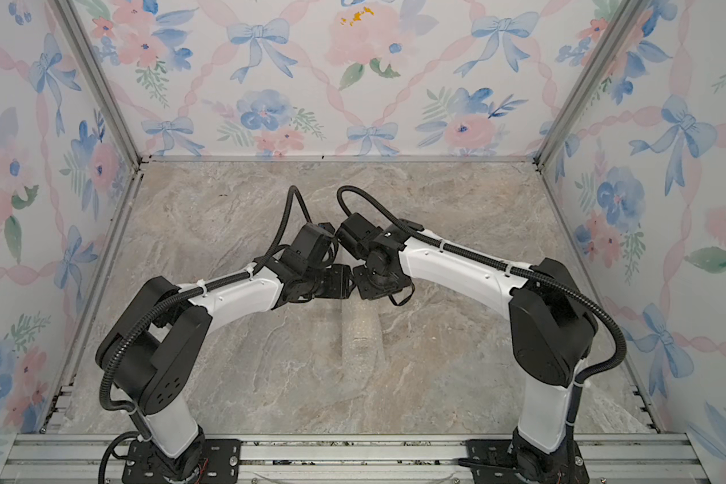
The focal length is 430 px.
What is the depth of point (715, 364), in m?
0.75
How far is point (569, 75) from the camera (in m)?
1.06
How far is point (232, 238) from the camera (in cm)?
105.9
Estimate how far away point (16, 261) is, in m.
0.77
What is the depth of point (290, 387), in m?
0.84
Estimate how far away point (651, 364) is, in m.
0.87
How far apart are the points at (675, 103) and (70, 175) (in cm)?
125.3
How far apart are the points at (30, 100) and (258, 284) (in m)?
0.60
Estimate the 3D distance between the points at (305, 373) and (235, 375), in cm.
14.1
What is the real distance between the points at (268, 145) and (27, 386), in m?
0.78
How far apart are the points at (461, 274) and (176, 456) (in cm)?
48.9
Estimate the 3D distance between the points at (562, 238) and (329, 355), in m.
0.66
